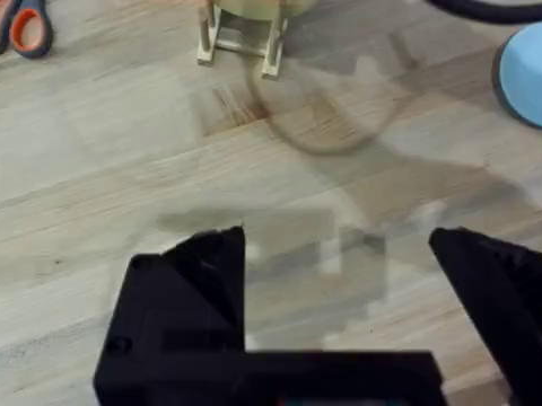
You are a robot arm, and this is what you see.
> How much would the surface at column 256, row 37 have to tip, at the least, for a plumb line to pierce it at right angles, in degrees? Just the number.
2
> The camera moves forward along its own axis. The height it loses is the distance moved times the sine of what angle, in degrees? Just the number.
83
